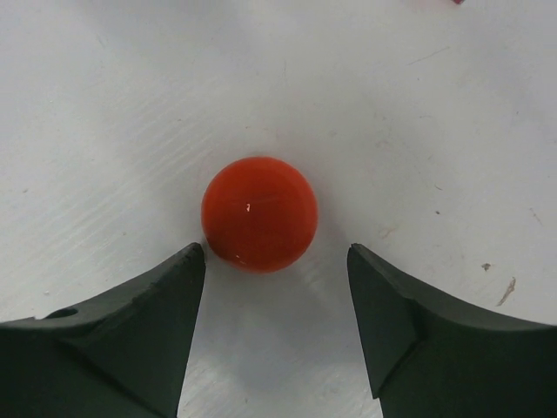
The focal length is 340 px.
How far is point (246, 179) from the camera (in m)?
0.14
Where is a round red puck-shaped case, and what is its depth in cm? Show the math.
Position in the image: (259, 213)
Opposite edges: (209, 185), (311, 242)
Apparent size = sqrt((311 - 209)^2 + (242 - 185)^2) = 117 px
Actual size: about 4.9 cm
Distance = focal length * actual size / apparent size = 340 * 4.9 / 117 = 14.2 cm
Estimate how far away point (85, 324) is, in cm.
6.5
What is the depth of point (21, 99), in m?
0.15
